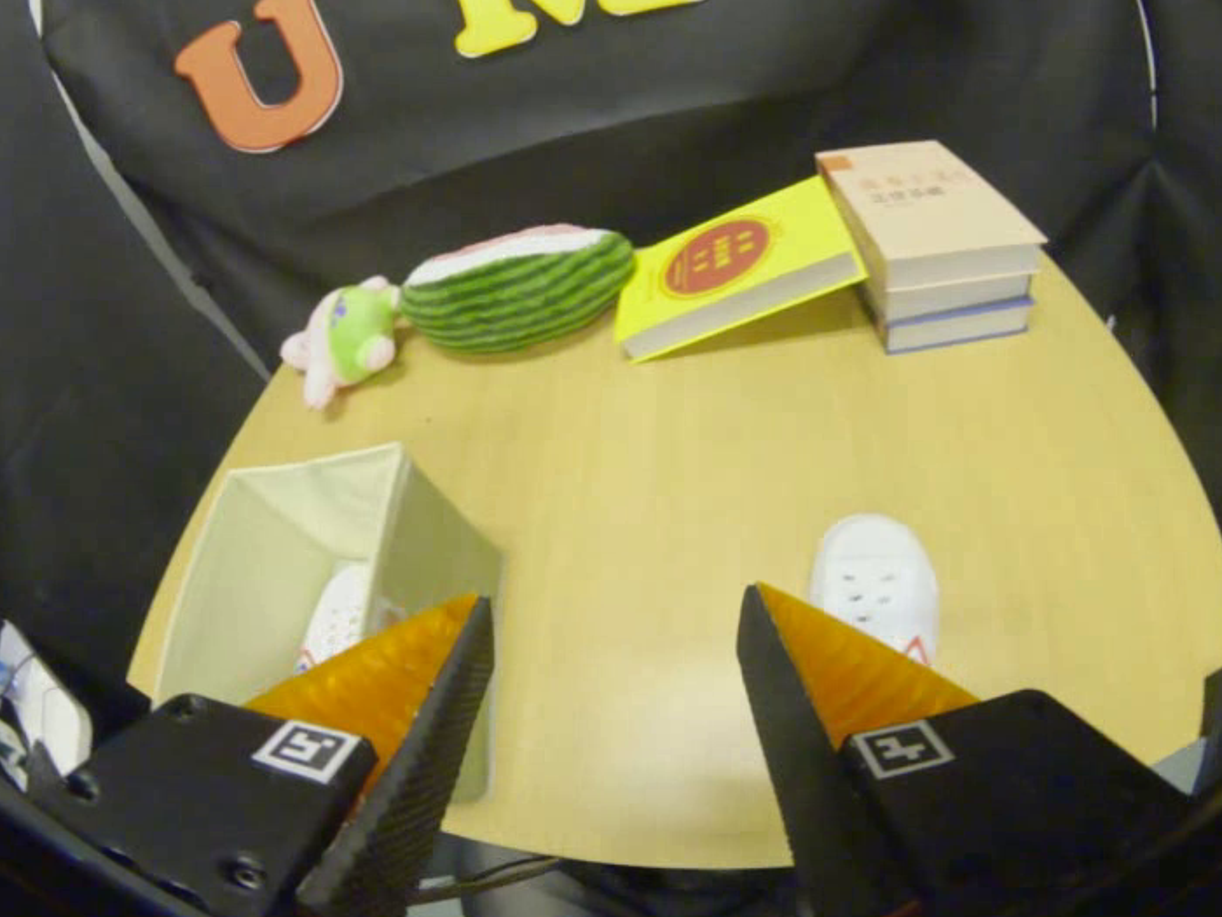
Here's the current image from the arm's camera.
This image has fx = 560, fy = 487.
Q: What is the length of the watermelon-shaped cushion at its widest or tallest, whichever is longer?
A: Approx. 275 millimeters.
Q: How far apart, point to point, are the yellow book at 767,254 and the watermelon-shaped cushion at 526,285?
A: Approx. 256 millimeters.
Q: Which of the storage box and the yellow book is at the front, depth-wise?
A: The storage box.
Q: Measure how far the storage box at 348,507 and the small plush toy at 341,350 are from each other.
A: Approx. 340 millimeters.
